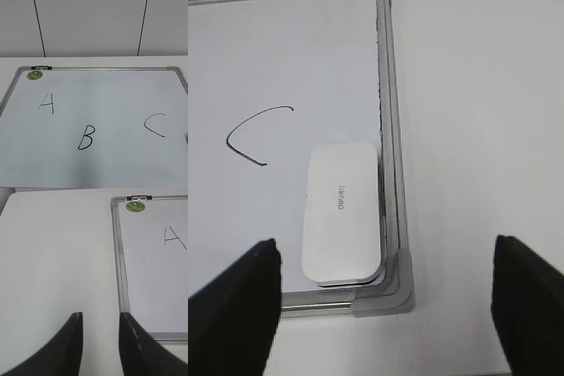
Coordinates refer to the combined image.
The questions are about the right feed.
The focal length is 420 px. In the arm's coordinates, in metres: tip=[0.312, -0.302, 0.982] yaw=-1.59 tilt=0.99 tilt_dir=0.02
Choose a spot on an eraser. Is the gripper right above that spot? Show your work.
Eraser: at (342, 213)
Where the gripper would land: (397, 370)
Offset right in the picture: about -0.040 m
Offset up in the picture: about 0.112 m
Picture right, in the arm's axes = (cos(yaw), sin(yaw)) = (cos(-1.59), sin(-1.59)) = (-0.019, -1.000)
Picture up, in the arm's axes = (-sin(yaw), cos(yaw)) = (1.000, -0.019)
Move = offset right * picture right + offset up * picture up = -0.040 * (-0.019, -1.000) + 0.112 * (1.000, -0.019) = (0.113, 0.038) m
Target = tip + move = (0.312, -0.302) + (0.113, 0.038) = (0.425, -0.264) m
Distance to move = sqrt(0.113^2 + 0.038^2) = 0.119 m
Lined up (within 0.02 m)? 0.119 >= 0.02, so no
